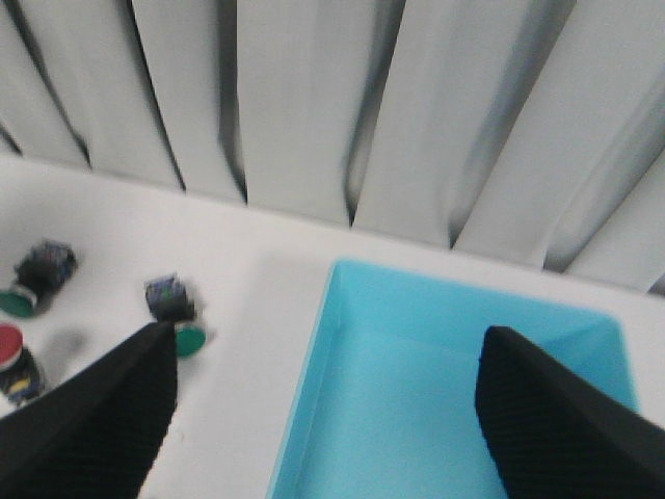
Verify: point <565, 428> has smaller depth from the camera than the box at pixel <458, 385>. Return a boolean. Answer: True
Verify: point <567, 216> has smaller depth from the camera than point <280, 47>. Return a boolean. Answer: False
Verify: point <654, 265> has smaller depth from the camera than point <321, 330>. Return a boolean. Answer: False
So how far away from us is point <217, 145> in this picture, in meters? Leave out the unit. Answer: 0.519
